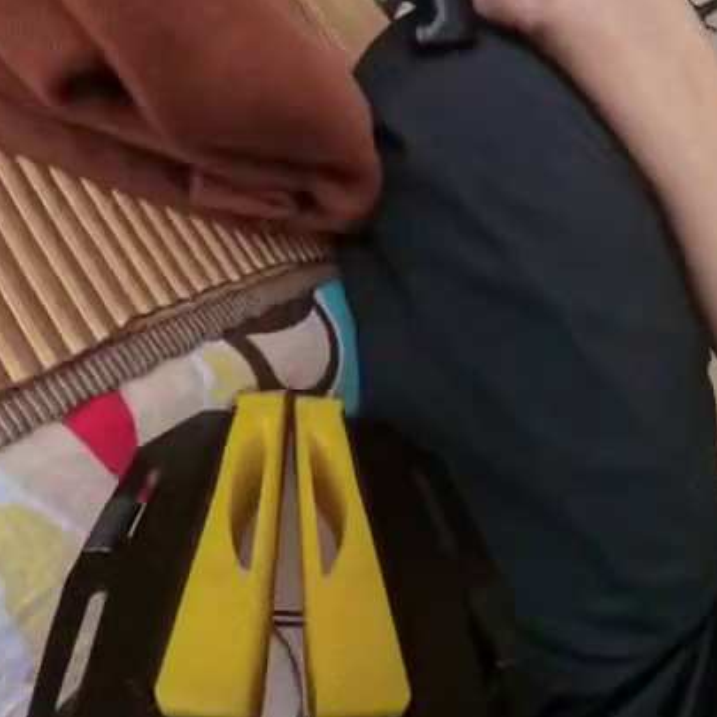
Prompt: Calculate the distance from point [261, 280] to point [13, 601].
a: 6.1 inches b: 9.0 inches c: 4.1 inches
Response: a

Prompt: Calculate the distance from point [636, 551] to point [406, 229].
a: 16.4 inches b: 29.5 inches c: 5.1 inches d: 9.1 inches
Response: d

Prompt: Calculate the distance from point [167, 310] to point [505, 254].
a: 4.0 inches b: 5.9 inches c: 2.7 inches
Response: b

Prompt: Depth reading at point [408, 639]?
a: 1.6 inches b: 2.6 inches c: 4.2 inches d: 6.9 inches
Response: b

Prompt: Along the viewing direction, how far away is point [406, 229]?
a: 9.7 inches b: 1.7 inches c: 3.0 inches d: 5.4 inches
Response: a

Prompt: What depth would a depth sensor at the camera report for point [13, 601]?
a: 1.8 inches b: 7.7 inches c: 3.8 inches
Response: c

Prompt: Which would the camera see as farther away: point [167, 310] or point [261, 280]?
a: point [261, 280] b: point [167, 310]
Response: a

